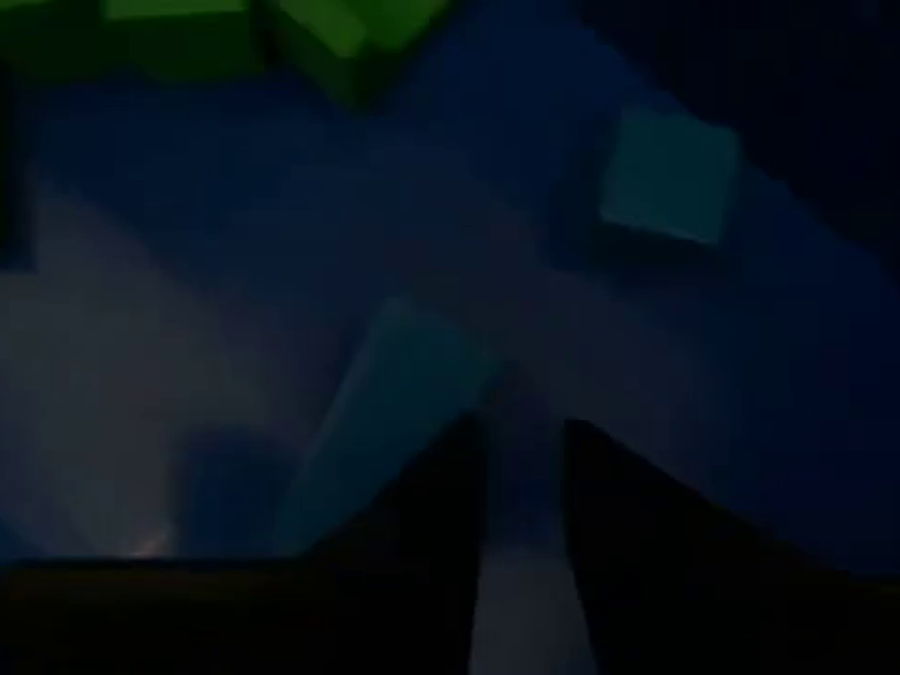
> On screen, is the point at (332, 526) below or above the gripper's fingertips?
Below.
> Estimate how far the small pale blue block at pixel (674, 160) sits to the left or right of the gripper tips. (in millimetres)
30 millimetres right.
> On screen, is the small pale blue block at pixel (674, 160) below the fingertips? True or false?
False.
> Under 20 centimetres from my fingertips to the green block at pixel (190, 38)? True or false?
True.
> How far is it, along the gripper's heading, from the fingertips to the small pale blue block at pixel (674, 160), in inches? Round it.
1 inch.
